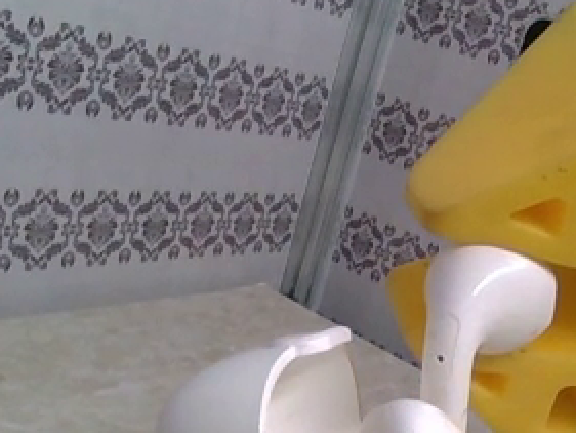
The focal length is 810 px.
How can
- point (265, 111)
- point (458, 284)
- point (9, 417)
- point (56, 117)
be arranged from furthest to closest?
point (265, 111)
point (56, 117)
point (9, 417)
point (458, 284)

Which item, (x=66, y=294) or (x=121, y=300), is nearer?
(x=66, y=294)

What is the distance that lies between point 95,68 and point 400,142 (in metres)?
0.341

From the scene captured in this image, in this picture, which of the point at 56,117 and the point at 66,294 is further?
the point at 66,294

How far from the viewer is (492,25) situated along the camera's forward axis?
2.692ft

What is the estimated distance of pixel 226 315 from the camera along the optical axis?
0.815 m

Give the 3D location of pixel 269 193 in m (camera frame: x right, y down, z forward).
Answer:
(-0.018, -0.023, 0.903)

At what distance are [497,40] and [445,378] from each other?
2.554ft

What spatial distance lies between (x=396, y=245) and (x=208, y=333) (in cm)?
25.3

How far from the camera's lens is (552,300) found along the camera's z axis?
0.314 ft

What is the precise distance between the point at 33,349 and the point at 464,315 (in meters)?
0.604

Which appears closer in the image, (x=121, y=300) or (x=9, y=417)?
(x=9, y=417)

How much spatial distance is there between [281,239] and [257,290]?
0.072 metres

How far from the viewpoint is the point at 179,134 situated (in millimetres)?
784

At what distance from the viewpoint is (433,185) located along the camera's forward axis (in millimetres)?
102

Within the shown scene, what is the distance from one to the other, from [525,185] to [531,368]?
26 millimetres

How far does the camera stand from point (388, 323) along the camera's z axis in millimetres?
909

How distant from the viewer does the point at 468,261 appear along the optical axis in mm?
93

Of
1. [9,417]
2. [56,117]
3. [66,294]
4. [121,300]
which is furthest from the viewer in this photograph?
[121,300]

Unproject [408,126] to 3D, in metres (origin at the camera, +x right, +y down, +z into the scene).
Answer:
(0.133, -0.098, 0.888)

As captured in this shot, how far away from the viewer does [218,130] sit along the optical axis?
0.817 meters

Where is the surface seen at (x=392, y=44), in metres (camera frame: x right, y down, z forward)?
(0.116, -0.187, 0.900)

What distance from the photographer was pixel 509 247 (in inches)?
3.75
